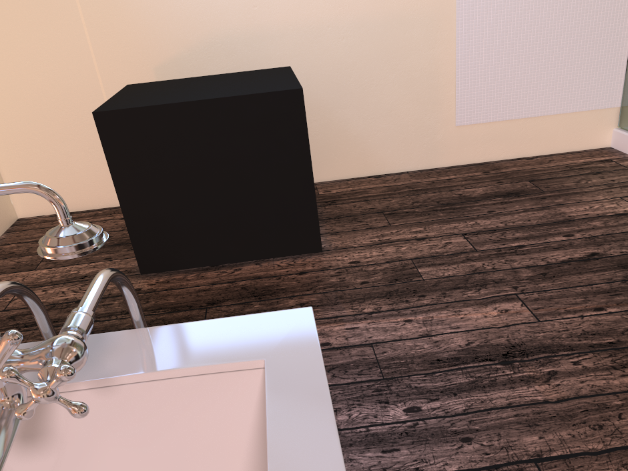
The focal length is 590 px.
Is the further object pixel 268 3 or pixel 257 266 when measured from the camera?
pixel 268 3

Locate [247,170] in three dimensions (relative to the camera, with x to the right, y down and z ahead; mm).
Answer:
(-291, -285, 2609)

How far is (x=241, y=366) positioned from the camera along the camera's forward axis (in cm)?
89

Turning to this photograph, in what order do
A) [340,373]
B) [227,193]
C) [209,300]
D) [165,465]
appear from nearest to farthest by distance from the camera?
[165,465], [340,373], [209,300], [227,193]

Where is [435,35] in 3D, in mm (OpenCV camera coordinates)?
(716, -1178, 3542)

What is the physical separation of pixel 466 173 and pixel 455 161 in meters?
0.18

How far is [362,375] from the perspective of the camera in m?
1.91

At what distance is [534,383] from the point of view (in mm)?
1798

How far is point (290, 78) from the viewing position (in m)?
2.79

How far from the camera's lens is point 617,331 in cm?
200

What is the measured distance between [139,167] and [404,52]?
182cm

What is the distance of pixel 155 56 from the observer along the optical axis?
343cm

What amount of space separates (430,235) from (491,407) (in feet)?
4.19

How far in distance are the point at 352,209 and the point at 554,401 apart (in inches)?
70.8

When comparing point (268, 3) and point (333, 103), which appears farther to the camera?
point (333, 103)

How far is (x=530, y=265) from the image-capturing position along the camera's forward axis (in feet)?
8.20

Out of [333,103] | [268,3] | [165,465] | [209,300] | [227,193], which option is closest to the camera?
[165,465]

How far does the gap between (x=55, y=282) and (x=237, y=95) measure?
4.13 feet

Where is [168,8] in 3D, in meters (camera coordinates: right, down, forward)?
(-0.81, -1.27, 3.34)

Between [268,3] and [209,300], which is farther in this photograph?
[268,3]

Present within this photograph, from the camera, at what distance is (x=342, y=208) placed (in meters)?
3.35

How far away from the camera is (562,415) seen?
1.66 metres

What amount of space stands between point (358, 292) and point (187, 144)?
3.15ft
